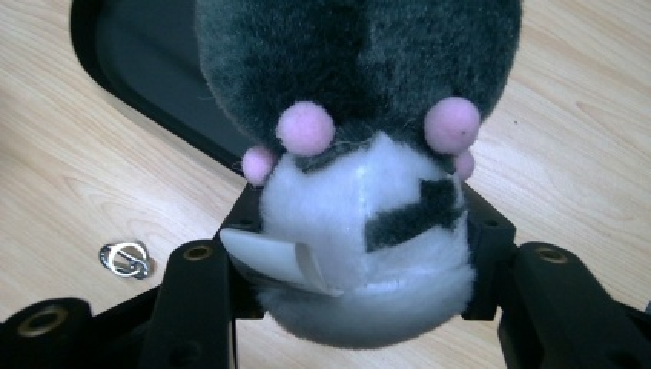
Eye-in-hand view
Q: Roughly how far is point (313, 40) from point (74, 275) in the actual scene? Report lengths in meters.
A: 0.343
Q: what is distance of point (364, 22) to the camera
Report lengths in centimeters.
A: 6.2
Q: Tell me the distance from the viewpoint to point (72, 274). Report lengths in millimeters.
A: 299
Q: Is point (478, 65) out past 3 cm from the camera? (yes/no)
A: yes
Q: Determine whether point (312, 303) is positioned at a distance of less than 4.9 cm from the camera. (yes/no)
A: no
